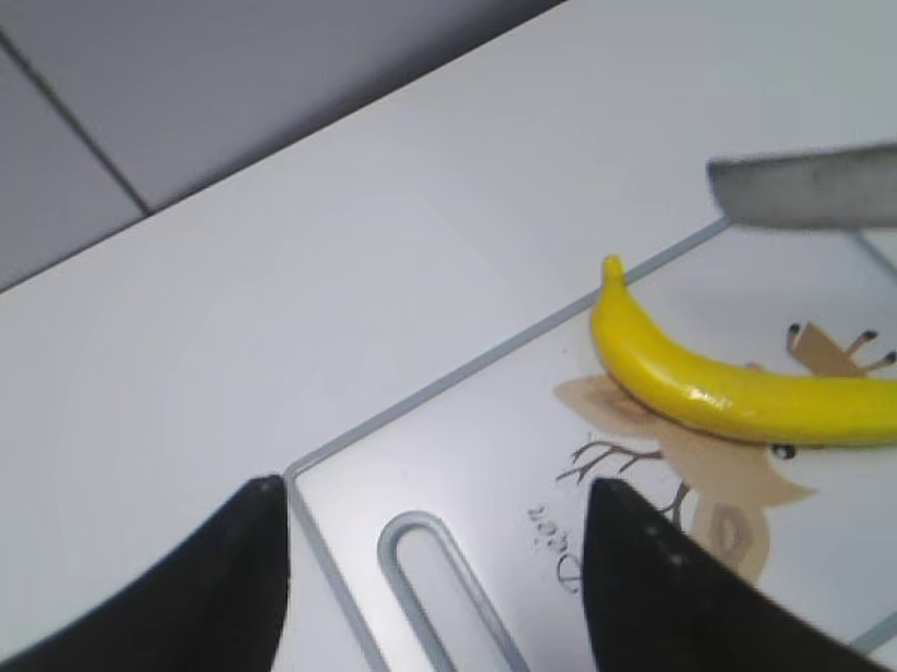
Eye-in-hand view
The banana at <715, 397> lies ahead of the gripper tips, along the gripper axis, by 23 centimetres.
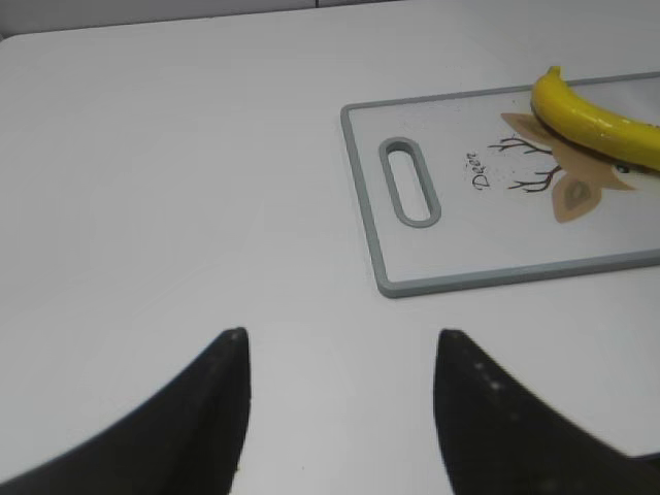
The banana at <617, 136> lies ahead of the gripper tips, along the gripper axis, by 34 centimetres.
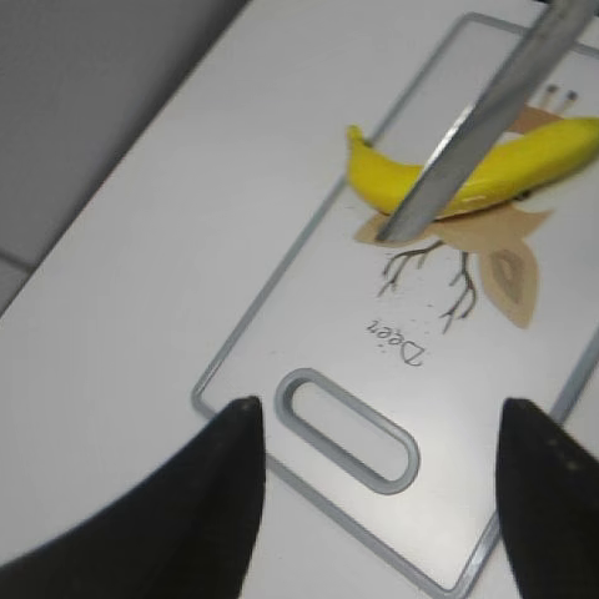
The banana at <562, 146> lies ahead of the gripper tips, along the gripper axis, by 29 centimetres.
